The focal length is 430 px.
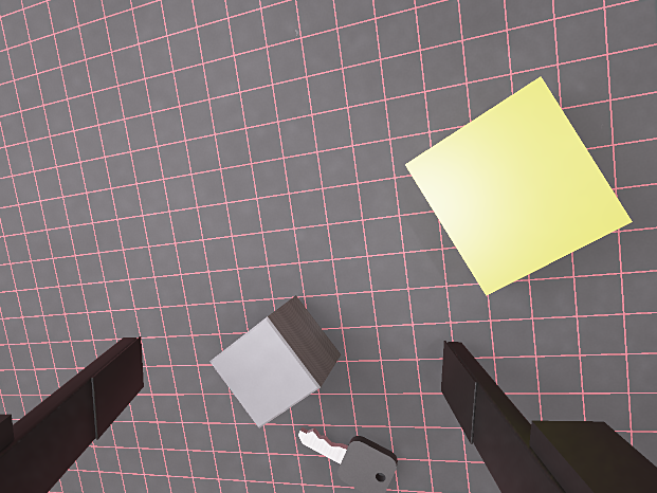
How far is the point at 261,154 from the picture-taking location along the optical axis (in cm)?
16.6

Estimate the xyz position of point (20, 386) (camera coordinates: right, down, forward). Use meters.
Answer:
(-0.160, 0.073, 0.221)

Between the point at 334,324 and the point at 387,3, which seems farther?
the point at 334,324

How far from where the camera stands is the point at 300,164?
16.3cm

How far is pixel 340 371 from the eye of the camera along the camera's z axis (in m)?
0.171

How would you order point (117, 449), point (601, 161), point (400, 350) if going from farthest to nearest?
point (117, 449) → point (400, 350) → point (601, 161)

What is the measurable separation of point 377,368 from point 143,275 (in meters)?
0.110

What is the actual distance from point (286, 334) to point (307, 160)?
65mm

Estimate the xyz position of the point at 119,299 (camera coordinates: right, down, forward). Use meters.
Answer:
(-0.096, 0.025, 0.195)

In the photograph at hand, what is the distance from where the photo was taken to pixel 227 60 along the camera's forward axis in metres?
0.164

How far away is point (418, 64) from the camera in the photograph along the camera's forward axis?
5.75 inches

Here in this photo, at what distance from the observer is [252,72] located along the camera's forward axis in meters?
0.162

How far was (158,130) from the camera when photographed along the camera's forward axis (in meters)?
0.177

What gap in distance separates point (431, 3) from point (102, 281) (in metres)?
0.178

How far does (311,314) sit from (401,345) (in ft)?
0.121

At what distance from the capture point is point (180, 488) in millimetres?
202

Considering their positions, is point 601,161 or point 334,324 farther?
point 334,324
